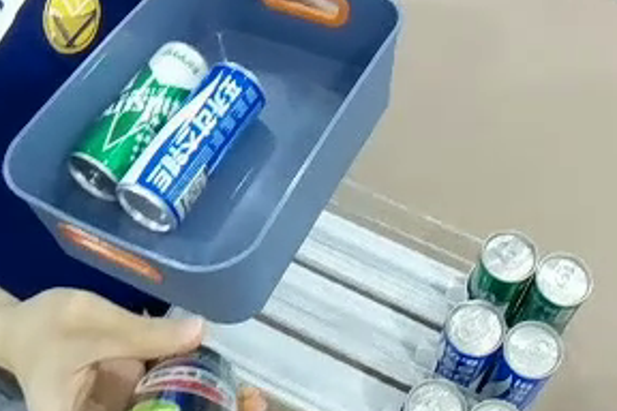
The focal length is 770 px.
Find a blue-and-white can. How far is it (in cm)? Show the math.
Position in the image: (159, 189)
Edge pixels: (165, 127), (217, 164)
Size in the image = √((217 - 165)² + (164 - 127)²) = 64 px
Real size ≈ 4.7 cm
Distance = focal length · real size / size in the image = 770 · 4.7 / 64 = 56.5 cm
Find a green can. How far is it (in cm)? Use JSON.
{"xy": [125, 129], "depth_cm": 54.7}
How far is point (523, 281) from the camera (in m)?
0.67
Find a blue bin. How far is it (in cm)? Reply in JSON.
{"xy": [326, 69], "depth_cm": 63.3}
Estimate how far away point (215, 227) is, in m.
0.57
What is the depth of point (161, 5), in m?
0.58
